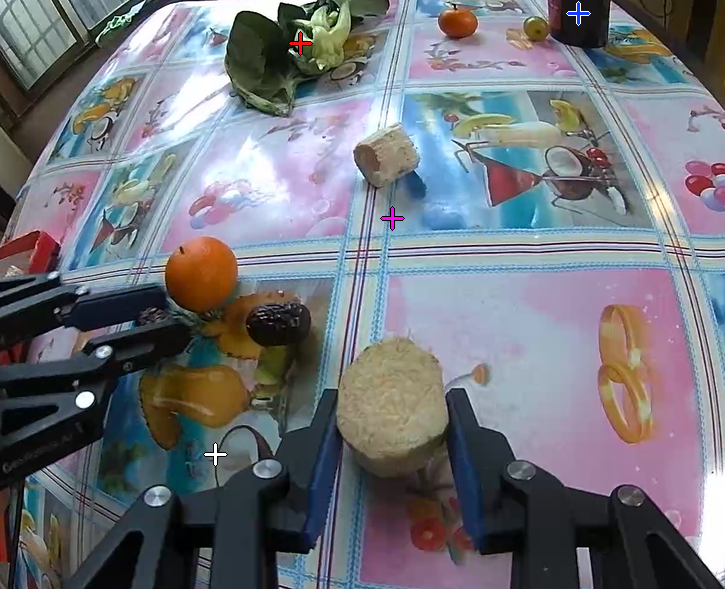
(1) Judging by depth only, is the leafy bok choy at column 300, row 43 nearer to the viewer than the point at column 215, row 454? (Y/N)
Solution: N.
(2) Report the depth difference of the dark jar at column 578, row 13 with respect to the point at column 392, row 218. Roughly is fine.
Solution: About 1 inch.
